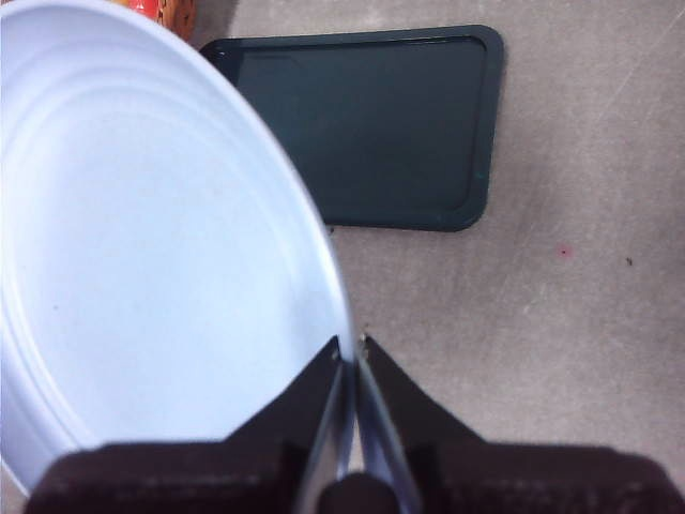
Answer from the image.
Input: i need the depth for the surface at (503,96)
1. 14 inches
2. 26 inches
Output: 1. 14 inches
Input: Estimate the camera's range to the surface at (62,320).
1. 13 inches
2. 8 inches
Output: 2. 8 inches
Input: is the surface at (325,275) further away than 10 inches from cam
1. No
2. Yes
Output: 1. No
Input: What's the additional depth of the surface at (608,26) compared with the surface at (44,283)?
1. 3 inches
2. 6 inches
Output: 2. 6 inches
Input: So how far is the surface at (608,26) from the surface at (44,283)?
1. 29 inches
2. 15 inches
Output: 2. 15 inches
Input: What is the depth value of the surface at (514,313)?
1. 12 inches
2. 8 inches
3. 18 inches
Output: 1. 12 inches
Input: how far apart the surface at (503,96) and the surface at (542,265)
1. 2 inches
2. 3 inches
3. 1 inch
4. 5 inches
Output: 4. 5 inches
